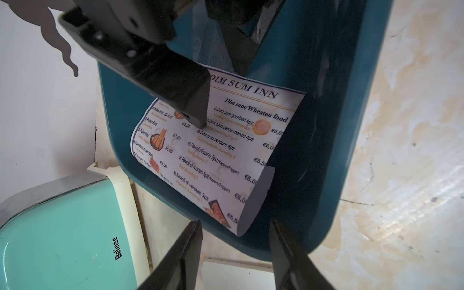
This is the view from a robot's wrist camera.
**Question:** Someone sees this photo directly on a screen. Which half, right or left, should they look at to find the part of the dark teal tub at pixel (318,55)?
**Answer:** right

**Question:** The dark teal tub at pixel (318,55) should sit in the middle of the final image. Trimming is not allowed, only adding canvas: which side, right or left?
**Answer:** right

